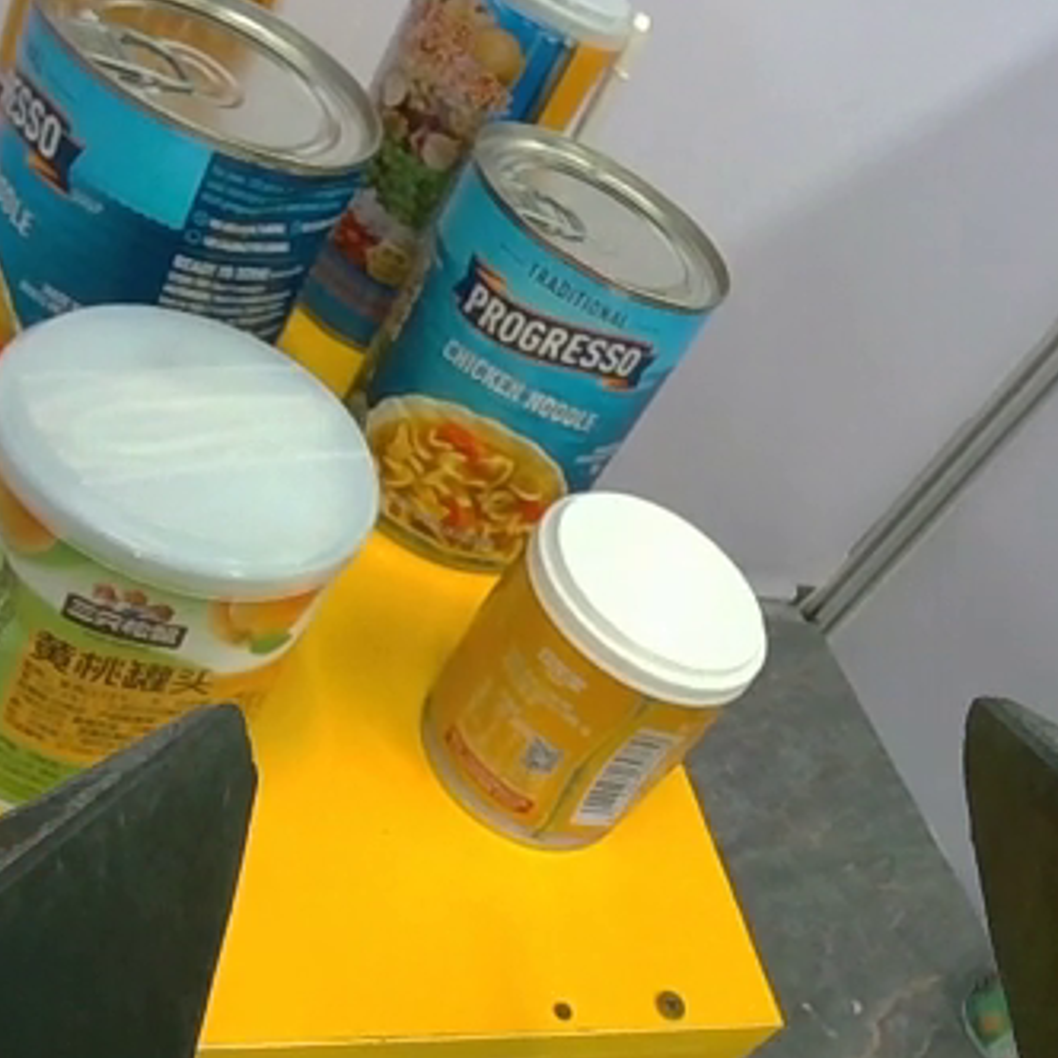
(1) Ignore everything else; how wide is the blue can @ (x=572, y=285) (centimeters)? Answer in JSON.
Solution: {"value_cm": 7.6}
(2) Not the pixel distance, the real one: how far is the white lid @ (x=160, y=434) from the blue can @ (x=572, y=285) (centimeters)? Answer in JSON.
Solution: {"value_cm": 13.4}
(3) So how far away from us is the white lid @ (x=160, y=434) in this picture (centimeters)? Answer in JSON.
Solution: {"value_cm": 23.1}
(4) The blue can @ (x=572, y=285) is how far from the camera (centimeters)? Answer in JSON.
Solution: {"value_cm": 33.2}
